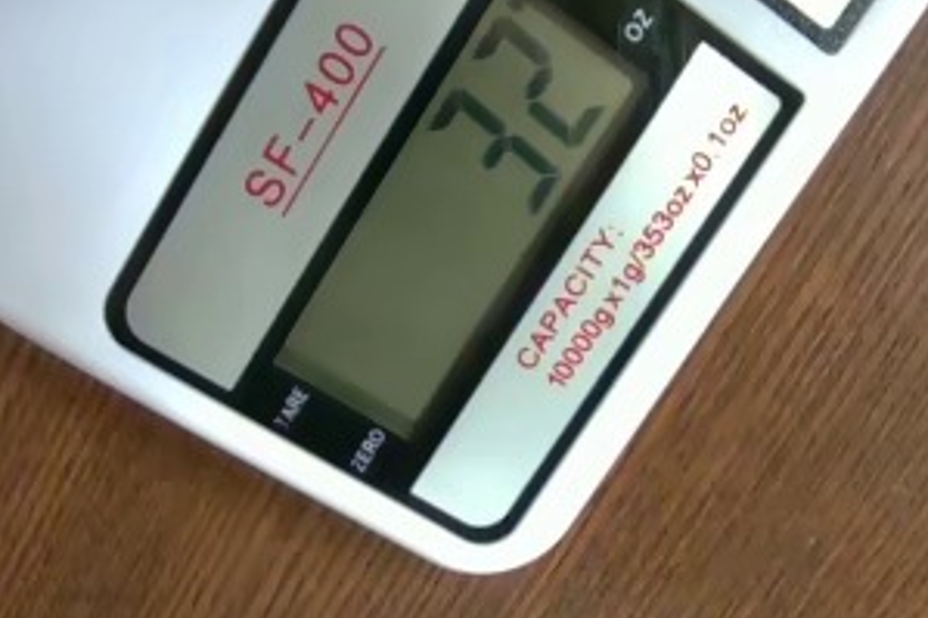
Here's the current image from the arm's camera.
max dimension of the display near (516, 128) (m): 0.052
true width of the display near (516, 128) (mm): 19
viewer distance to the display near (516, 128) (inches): 4.6
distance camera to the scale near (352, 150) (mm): 115
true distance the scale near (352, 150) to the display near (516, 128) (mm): 19
